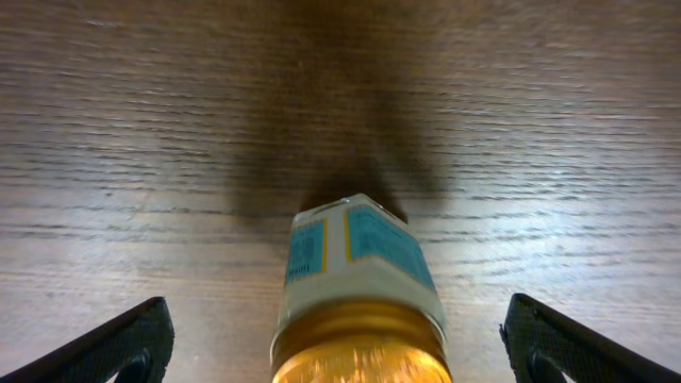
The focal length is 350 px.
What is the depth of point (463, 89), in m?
0.092
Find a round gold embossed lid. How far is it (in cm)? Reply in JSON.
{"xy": [358, 340], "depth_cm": 6.4}
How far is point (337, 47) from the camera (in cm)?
8.6
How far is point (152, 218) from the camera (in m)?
0.109
